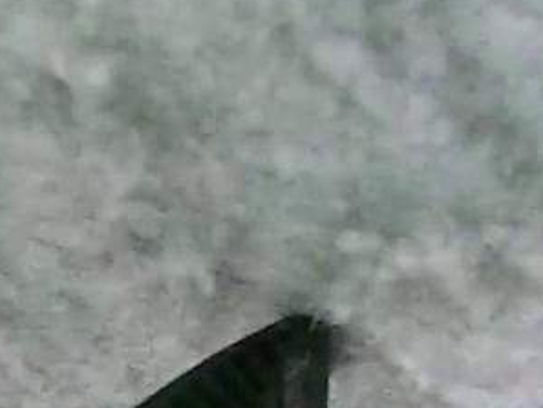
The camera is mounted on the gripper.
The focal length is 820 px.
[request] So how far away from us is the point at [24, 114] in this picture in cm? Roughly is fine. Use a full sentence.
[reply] The z-distance from the camera to the point at [24, 114] is 9 centimetres.
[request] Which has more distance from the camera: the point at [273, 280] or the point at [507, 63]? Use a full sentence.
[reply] Comparing the point at [507, 63] with the point at [273, 280], the object at greater depth is the point at [273, 280].
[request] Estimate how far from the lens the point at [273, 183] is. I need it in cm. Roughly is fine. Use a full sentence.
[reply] The point at [273, 183] is at a depth of 9 centimetres.
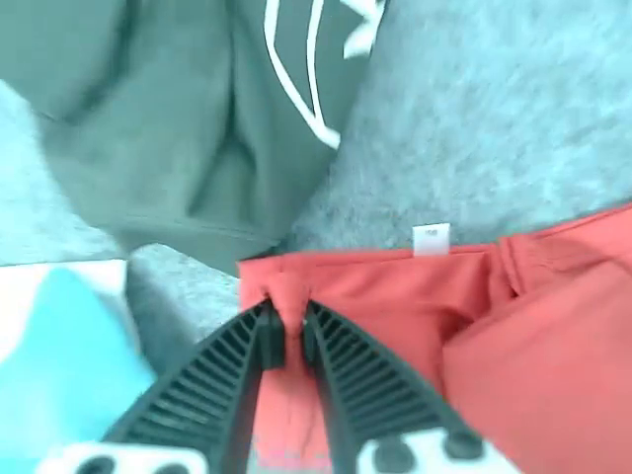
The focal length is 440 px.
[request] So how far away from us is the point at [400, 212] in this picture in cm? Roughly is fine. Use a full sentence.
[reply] The z-distance from the camera to the point at [400, 212] is 20 centimetres.
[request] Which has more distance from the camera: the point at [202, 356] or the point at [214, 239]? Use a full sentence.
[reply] Comparing the point at [214, 239] with the point at [202, 356], the object at greater depth is the point at [214, 239].
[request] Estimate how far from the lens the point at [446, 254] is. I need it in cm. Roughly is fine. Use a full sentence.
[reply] The point at [446, 254] is at a depth of 18 centimetres.
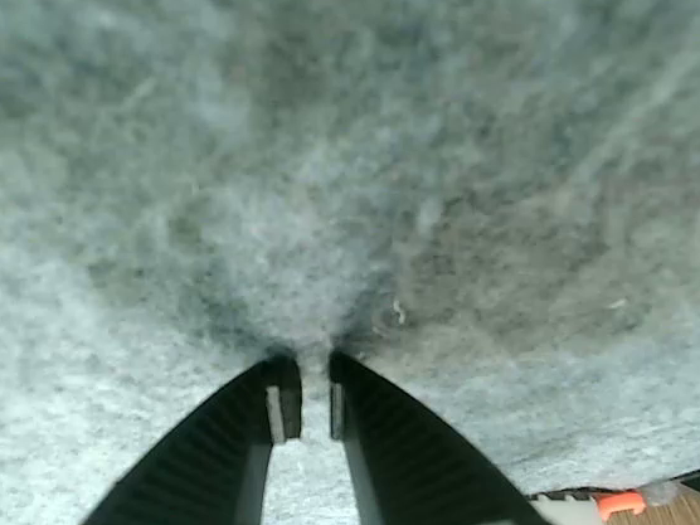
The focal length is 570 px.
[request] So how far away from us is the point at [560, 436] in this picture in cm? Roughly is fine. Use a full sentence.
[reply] The z-distance from the camera to the point at [560, 436] is 17 centimetres.
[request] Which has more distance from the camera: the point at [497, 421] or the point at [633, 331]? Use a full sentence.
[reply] Comparing the point at [633, 331] with the point at [497, 421], the object at greater depth is the point at [497, 421].
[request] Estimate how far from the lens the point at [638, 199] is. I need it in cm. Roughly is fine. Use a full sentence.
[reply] The point at [638, 199] is at a depth of 7 centimetres.
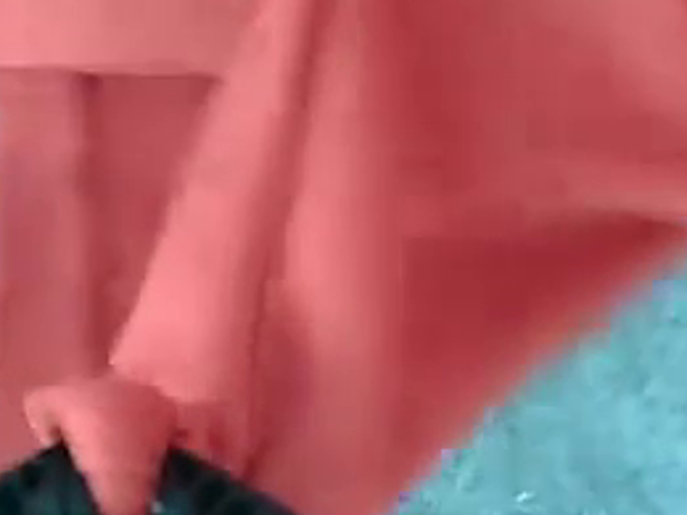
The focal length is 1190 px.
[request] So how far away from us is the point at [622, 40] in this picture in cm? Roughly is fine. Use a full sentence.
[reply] The z-distance from the camera to the point at [622, 40] is 19 centimetres.
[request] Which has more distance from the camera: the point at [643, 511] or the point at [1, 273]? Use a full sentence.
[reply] Comparing the point at [1, 273] with the point at [643, 511], the object at greater depth is the point at [643, 511].
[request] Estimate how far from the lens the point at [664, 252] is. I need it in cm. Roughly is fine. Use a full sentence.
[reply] The point at [664, 252] is at a depth of 20 centimetres.
